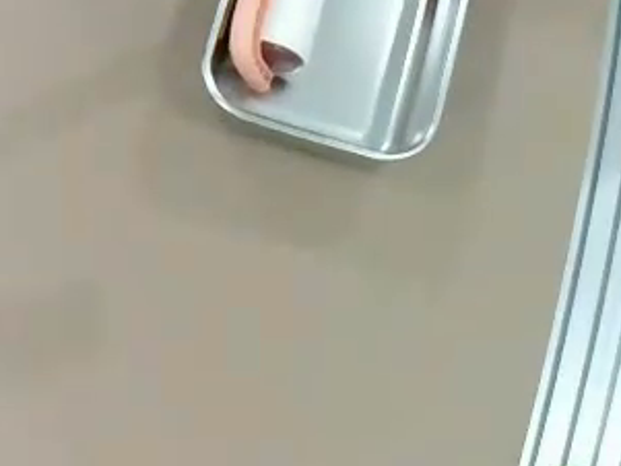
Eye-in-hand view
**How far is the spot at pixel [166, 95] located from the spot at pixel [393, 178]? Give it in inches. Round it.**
6

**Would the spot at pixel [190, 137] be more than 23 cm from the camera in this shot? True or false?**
true

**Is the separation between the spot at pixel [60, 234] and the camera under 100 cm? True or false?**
true

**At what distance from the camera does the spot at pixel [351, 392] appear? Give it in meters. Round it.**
0.42

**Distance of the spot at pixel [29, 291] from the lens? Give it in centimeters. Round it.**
40

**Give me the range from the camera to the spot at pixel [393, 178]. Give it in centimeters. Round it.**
44

